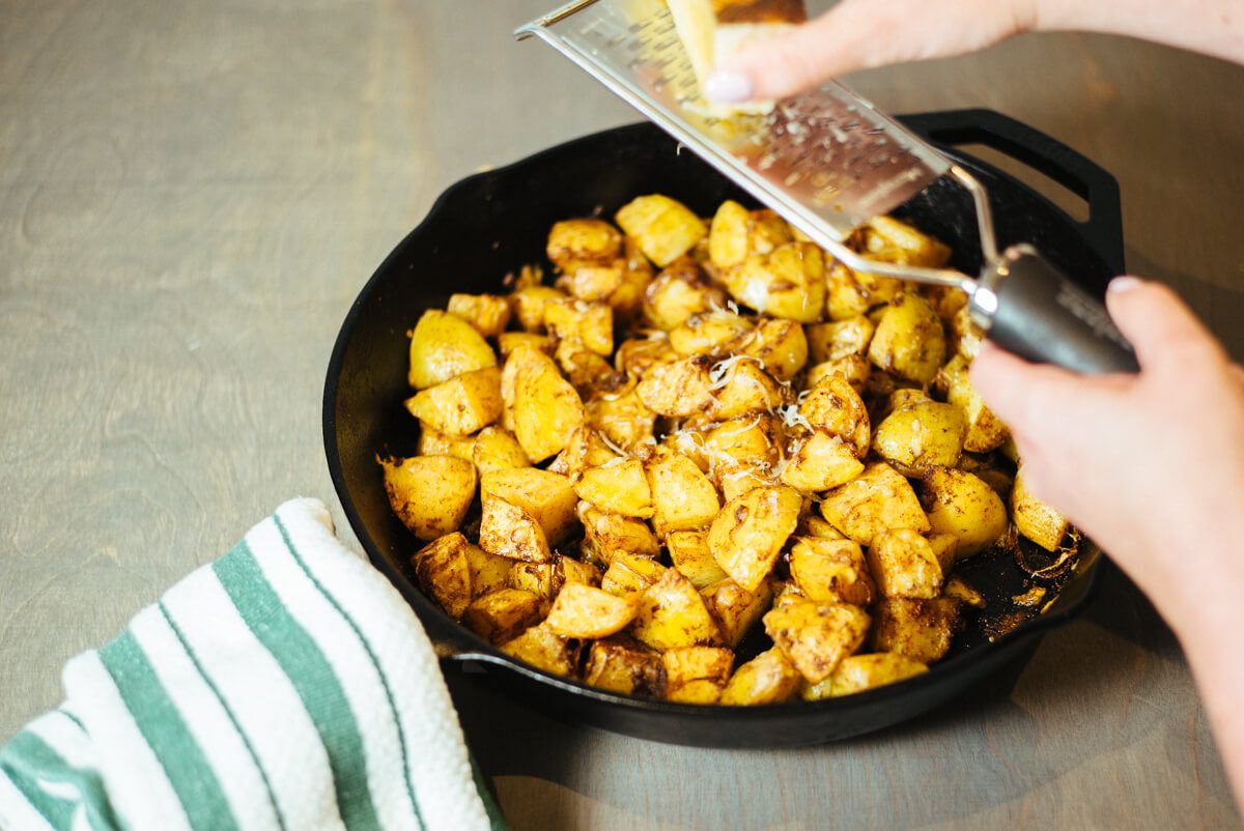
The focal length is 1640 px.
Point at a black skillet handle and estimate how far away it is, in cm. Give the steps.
Location: (1041, 162)
Edges: (912, 115), (1121, 222)
Size in pixels = √((1121 - 912)² + (222 - 115)²) = 235 px
Actual size ≈ 9.7 cm
Depth = focal length × actual size / size in pixels = 1640 × 9.7 / 235 = 67.7 cm
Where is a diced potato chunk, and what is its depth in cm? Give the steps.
Location: (754, 533)
Edges: (728, 574), (784, 487)
Size in pixels = √((784 - 728)² + (574 - 487)²) = 103 px
Actual size ≈ 3.8 cm
Depth = focal length × actual size / size in pixels = 1640 × 3.8 / 103 = 60.5 cm
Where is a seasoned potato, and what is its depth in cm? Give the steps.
Location: (865, 675)
Edges: (803, 690), (919, 661)
Size in pixels = √((919 - 803)² + (690 - 661)²) = 120 px
Actual size ≈ 4.0 cm
Depth = focal length × actual size / size in pixels = 1640 × 4.0 / 120 = 54.7 cm
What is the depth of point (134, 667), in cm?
55.0
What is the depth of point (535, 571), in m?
0.62
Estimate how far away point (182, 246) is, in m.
0.83
